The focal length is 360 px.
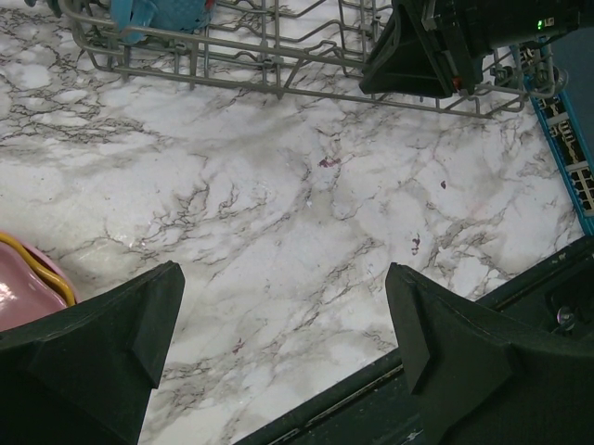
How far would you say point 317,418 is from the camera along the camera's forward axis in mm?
348

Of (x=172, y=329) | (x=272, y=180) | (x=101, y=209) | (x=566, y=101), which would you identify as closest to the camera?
(x=172, y=329)

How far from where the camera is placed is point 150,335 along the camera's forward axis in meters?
0.121

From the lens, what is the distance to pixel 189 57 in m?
0.349

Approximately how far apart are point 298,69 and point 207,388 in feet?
1.069

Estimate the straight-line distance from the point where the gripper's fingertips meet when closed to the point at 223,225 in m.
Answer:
0.203

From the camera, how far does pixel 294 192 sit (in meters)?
0.367

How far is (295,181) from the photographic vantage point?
36.9 centimetres

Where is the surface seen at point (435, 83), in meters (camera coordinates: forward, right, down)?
(0.282, 0.106, -0.112)

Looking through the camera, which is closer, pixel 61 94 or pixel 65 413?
pixel 65 413

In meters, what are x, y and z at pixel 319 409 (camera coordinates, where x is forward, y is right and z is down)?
(0.350, 0.019, 0.177)

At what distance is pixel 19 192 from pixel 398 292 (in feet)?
1.016

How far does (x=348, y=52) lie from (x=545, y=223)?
1.109 ft

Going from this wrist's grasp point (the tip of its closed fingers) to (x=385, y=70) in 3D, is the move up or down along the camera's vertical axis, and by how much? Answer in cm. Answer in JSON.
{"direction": "up", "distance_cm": 14.4}

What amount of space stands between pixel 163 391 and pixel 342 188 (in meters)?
0.254

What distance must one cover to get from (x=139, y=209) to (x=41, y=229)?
0.250ft

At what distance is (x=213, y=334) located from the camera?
327 millimetres

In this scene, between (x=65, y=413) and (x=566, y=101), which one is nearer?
(x=65, y=413)

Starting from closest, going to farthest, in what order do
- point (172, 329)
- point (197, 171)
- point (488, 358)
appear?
point (488, 358)
point (172, 329)
point (197, 171)

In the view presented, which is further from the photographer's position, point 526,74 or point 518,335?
point 526,74

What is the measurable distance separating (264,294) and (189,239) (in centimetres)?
8.6

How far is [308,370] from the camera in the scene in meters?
0.350

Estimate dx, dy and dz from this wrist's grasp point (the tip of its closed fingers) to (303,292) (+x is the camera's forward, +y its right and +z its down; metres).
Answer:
(0.209, 0.010, 0.045)

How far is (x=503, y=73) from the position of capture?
0.459m

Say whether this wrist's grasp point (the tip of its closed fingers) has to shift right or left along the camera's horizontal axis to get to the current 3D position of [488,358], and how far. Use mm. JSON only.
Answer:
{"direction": "right", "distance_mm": 45}

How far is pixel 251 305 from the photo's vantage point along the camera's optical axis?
0.340 m

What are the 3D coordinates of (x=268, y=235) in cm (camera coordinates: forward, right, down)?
(35.4, -3.1, 0.8)
